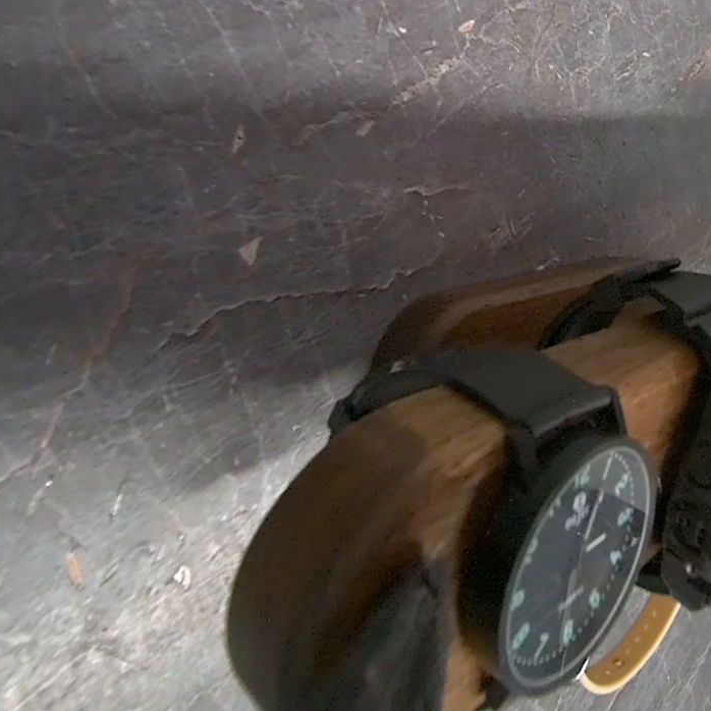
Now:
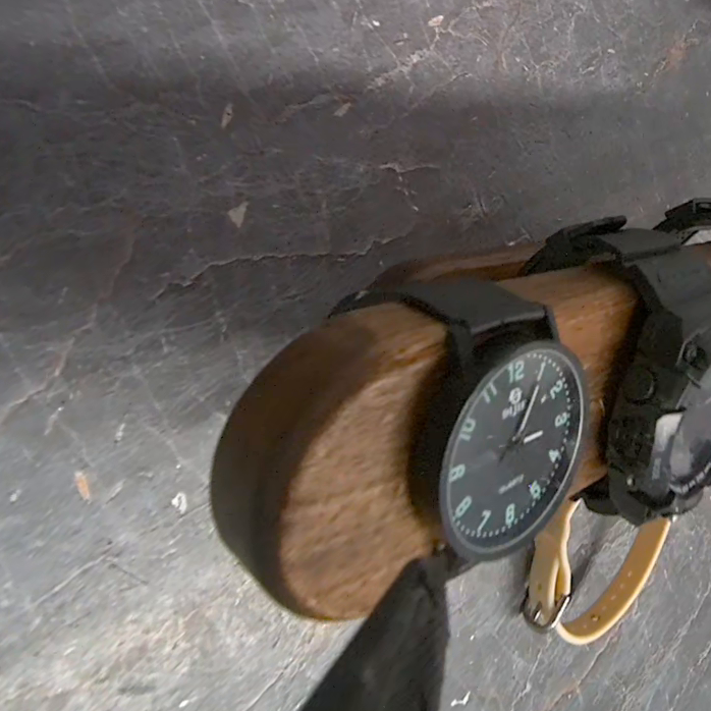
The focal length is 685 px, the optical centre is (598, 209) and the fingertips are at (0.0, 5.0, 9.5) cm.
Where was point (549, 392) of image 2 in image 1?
[614, 489]
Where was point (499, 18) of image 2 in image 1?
[533, 22]
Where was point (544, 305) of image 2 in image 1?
[609, 387]
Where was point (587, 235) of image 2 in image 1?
[639, 283]
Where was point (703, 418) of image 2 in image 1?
out of view
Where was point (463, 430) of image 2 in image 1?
[527, 554]
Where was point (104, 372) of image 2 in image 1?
[98, 438]
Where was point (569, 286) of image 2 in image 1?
[628, 353]
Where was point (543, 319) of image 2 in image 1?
[609, 406]
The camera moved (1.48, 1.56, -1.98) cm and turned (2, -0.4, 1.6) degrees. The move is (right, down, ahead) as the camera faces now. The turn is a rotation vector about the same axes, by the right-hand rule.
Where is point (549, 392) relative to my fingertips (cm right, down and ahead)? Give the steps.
Match in image 1: (614, 489)
Lens distortion: small
With the camera's turn undone = (614, 489) rotated by (-2, 0.4, -1.6) degrees = (627, 517)
Disparity in y = 517 - 392 = 125 px
Pixels from centre = 517 - 209 = 308 px
Depth = (focal length · move down - pixels from centre · move ahead) / disparity = (685 · 1.56 - 308 · (-1.98)) / 125 = (1068.6 - (-609.84)) / 125 = 1678.44 / 125 = 13.4 cm
Right of the camera ≈ -1.0 cm
Down from the camera ≈ 3.4 cm
From the fingertips = (right, down, depth) - fingertips = (-1.0, 3.4, 13.4) - (0.0, 5.0, 9.5) = (-1.0, -1.6, 3.9) cm
If I closed now, would that point be between the fingertips? no
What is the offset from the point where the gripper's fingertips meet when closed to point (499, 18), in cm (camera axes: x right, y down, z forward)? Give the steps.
Match in image 1: (533, 22)
Lens distortion: small
With the camera's turn undone = (533, 22) rotated by (-2, 0.4, -1.6) degrees = (534, 49)
Disparity in x = 534 - 499 = 35 px
Pixels from centre = 534 - 598 = -64 px
Depth = (focal length · move right - pixels from centre · move ahead) / disparity = (685 · 1.48 - (-64) · (-1.98)) / 35 = (1013.8 - 126.72) / 35 = 887.08 / 35 = 25.3 cm
Right of the camera ≈ -3.7 cm
Down from the camera ≈ -6.6 cm
From the fingertips = (right, down, depth) - fingertips = (-3.7, -6.6, 25.3) - (0.0, 5.0, 9.5) = (-3.7, -11.6, 15.8) cm
If I closed now, would that point be between the fingertips? no
